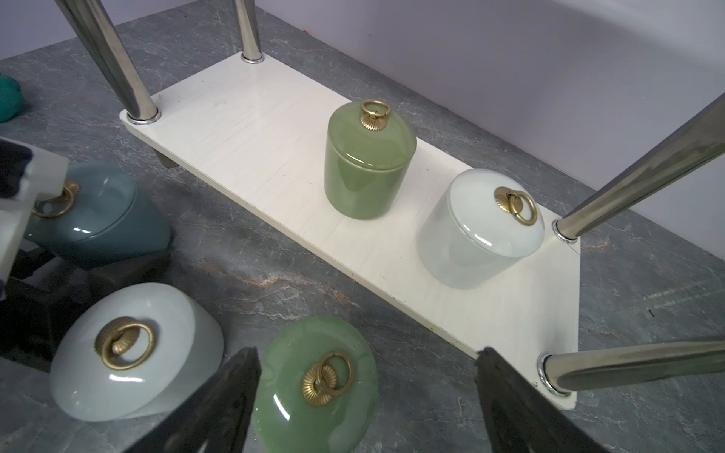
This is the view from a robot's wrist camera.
[request] Pulling the glossy white ceramic canister at (107, 382) to centre it in the picture: is the trailing edge its right or left side?
[reply] left
[request] For the green canister at (371, 136) to have a smaller x coordinate than the glossy white ceramic canister at (107, 382), which way must the x-axis increase across the image: right or left?
[reply] left
